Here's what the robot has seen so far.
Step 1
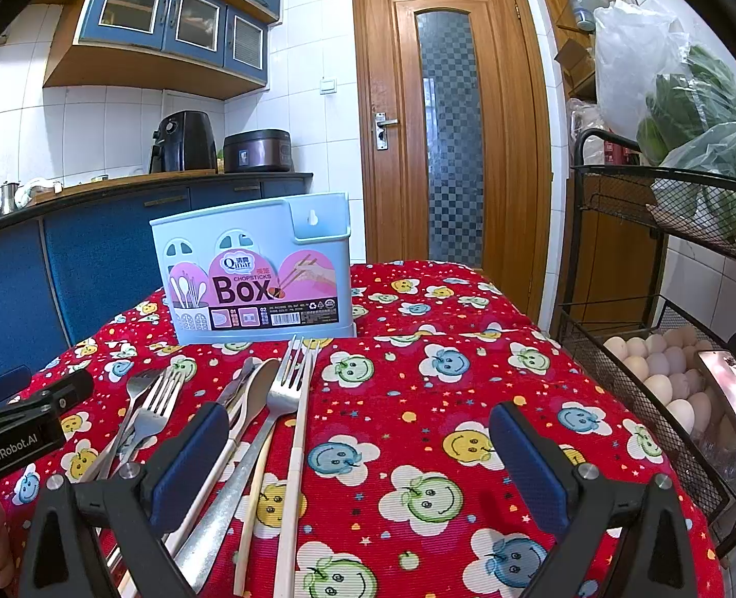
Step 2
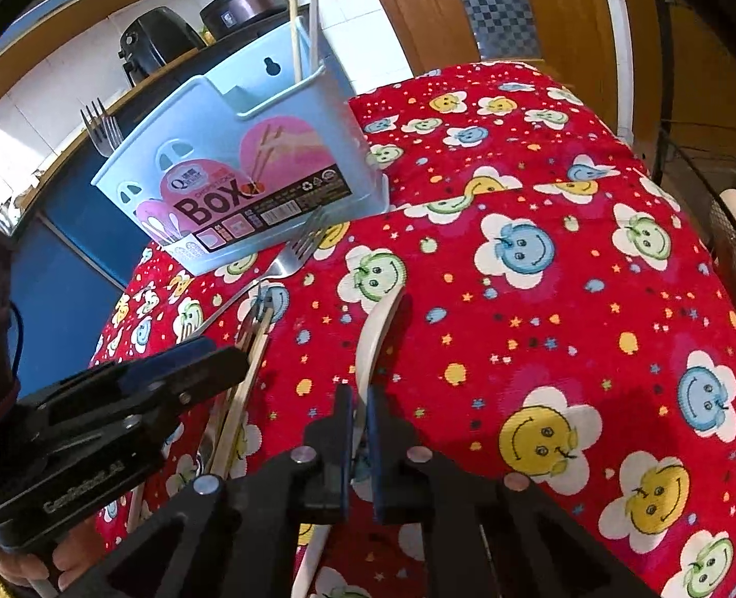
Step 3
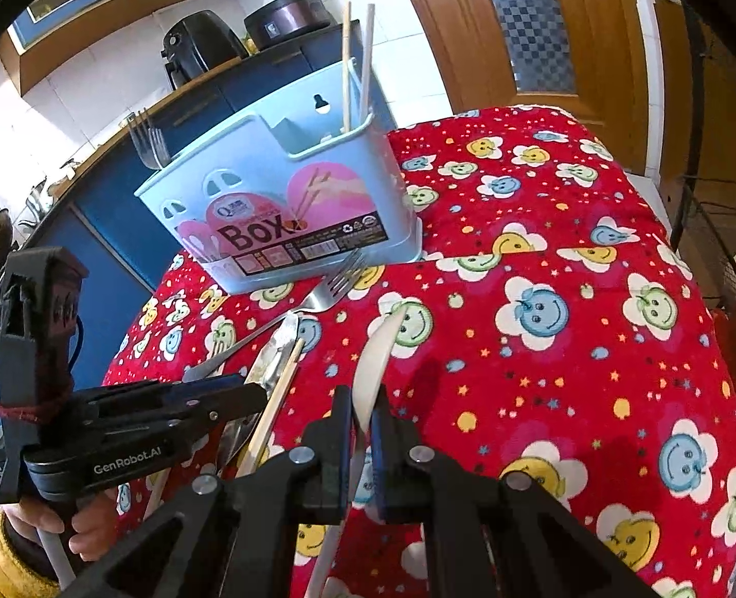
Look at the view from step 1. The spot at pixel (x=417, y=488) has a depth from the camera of 13.1 centimeters.
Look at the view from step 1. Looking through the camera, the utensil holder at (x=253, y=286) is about 26.0 centimeters away.
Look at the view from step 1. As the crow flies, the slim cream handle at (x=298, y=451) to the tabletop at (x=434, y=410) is 8.8 centimeters.
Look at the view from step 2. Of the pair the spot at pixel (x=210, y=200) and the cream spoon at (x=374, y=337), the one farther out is the spot at pixel (x=210, y=200).
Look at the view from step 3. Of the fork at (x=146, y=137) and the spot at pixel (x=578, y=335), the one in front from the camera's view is the spot at pixel (x=578, y=335).
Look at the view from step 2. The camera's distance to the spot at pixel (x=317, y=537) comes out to 9.7 centimeters.
